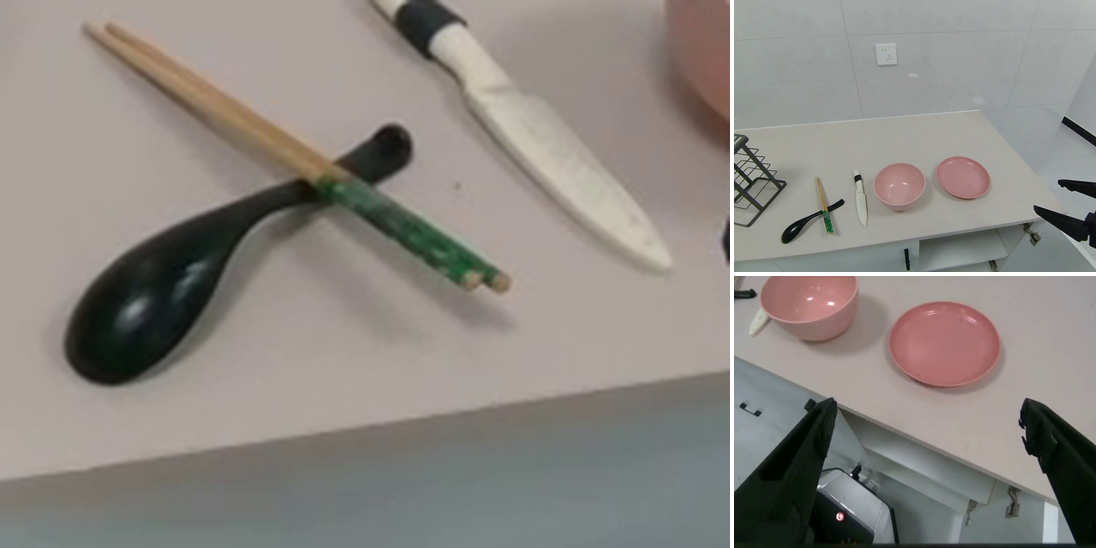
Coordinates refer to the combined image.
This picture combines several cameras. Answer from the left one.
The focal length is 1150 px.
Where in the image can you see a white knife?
[513, 113]

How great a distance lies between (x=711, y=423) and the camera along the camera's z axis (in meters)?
0.426

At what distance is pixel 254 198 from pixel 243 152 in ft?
0.202

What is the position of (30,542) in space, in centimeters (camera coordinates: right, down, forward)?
(-11.0, 8.8, 36.6)

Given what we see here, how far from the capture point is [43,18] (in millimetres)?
513

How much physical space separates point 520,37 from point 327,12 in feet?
0.287

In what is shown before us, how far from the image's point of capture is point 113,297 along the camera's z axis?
0.357m

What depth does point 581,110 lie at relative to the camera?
0.488m

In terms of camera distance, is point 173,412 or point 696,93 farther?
point 696,93

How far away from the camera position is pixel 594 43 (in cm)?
52.6

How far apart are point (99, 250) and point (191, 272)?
0.055m

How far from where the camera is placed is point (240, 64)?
49.7cm

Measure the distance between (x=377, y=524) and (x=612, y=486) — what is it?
0.091 metres

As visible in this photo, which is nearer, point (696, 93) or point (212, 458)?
point (212, 458)

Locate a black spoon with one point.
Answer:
[145,304]

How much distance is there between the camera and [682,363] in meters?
0.388

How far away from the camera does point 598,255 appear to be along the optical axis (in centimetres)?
42.4

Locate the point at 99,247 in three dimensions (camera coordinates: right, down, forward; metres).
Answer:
(-0.095, -0.009, 0.405)
